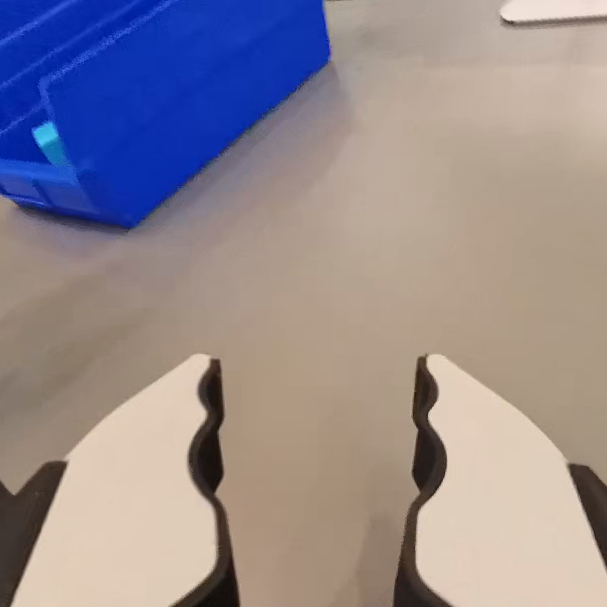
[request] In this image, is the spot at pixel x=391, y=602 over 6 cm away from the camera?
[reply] Yes.
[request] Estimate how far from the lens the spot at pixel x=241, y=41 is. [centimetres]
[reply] Roughly 44.7 cm.
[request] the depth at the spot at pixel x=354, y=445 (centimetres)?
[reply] Roughly 20.2 cm.
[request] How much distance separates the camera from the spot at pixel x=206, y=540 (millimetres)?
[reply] Roughly 72 mm.
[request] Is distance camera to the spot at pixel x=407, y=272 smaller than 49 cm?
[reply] Yes.
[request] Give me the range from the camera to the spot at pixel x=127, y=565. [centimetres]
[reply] Roughly 6.8 cm.
